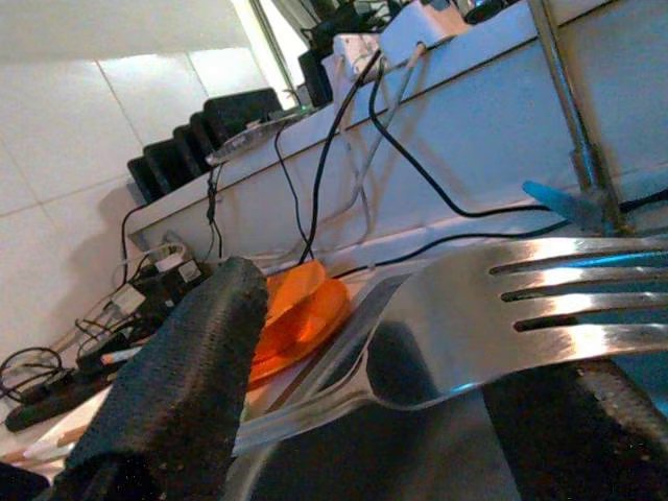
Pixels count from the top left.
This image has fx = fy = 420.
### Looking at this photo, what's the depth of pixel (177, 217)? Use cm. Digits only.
84.3

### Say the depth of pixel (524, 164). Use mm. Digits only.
444

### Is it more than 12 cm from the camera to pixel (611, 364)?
no

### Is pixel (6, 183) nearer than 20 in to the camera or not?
no

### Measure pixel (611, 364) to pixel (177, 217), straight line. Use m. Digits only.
0.859

